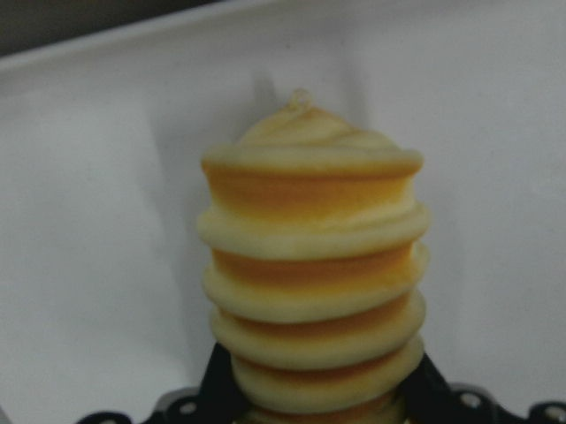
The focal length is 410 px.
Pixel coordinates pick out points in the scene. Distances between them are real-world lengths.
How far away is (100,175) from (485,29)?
0.123m

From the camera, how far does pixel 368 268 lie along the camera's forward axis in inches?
3.91

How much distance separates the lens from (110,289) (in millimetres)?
142

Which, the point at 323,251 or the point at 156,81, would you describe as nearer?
the point at 323,251

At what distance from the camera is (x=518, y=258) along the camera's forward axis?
151mm

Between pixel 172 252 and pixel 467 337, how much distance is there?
11.9 cm

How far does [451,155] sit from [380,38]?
4.4 cm

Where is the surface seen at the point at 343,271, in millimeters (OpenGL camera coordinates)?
(13, -15, -98)

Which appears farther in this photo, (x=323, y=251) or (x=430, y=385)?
(x=430, y=385)

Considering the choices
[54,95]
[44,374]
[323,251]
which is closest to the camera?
[323,251]

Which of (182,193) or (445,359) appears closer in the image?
(182,193)

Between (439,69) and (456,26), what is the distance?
0.041 feet

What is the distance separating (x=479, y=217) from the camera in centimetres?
14.3

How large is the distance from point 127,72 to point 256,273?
0.068 metres

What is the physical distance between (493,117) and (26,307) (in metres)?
0.170

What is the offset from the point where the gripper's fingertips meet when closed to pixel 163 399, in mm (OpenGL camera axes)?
(-60, -15, -1)

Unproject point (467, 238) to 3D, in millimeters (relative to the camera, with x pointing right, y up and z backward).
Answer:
(64, -11, -146)

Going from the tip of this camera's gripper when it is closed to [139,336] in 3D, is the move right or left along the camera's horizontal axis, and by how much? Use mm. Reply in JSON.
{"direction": "left", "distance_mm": 66}

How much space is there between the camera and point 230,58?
116mm

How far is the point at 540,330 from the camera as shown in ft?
0.542

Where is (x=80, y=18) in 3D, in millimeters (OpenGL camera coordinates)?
(-57, 52, -111)

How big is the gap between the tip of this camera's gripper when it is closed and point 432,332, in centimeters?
4.7

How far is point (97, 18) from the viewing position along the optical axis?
11.1 centimetres

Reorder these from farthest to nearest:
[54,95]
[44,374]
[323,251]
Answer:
[44,374], [54,95], [323,251]

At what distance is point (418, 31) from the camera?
117 millimetres

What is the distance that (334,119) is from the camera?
0.106 m
